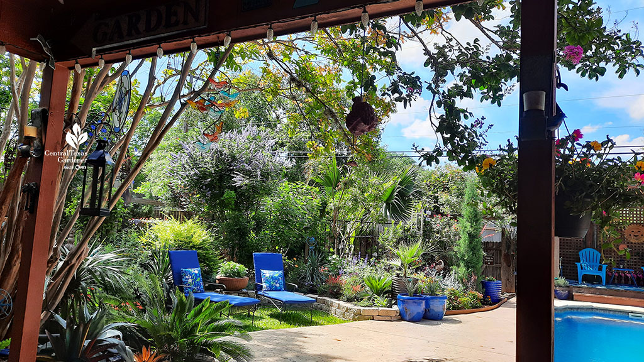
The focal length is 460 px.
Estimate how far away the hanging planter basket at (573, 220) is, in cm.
190.1
